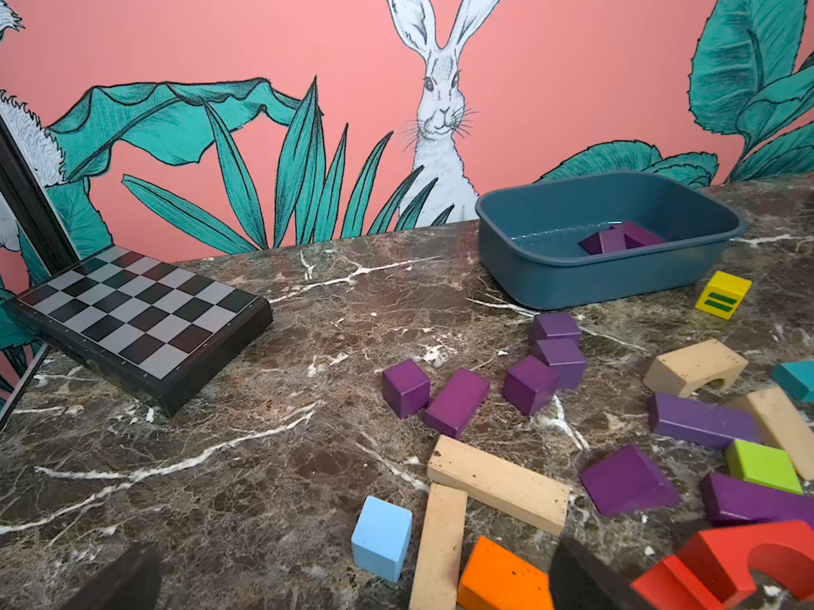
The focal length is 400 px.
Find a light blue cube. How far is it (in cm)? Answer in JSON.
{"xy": [380, 540], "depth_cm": 23.0}
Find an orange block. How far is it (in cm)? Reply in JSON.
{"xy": [502, 587], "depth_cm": 20.9}
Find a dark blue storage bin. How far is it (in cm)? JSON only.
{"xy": [538, 218], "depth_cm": 50.8}
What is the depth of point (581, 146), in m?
0.583
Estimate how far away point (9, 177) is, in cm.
47.2
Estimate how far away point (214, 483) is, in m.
0.299
